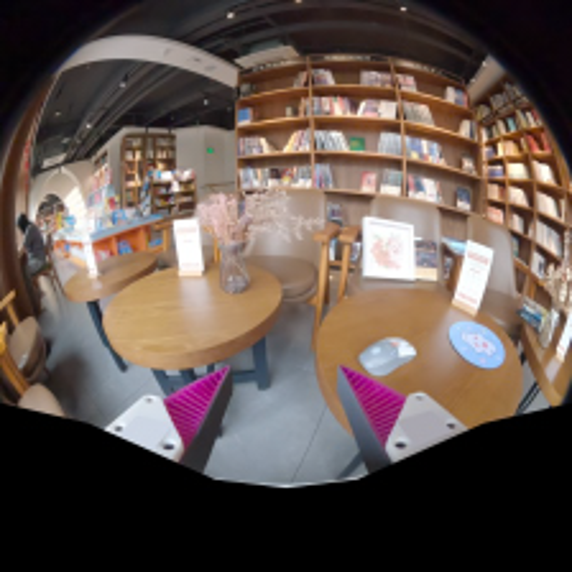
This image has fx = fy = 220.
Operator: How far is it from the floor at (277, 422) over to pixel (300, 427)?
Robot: 3.6 in
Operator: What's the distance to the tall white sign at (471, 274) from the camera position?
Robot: 20.0 in
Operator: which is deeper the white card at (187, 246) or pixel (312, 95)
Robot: Pixel (312, 95)
